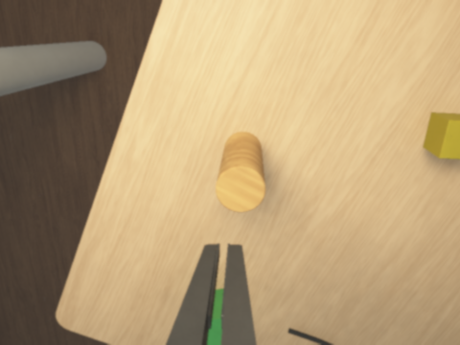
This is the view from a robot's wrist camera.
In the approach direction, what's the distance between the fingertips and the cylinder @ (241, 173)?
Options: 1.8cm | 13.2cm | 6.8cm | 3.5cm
6.8cm

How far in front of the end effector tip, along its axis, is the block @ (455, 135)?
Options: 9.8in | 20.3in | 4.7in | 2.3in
4.7in

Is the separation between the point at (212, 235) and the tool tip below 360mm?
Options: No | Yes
Yes

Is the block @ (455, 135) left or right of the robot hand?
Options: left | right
right

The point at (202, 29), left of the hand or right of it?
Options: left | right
left

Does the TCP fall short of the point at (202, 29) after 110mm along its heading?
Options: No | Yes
Yes

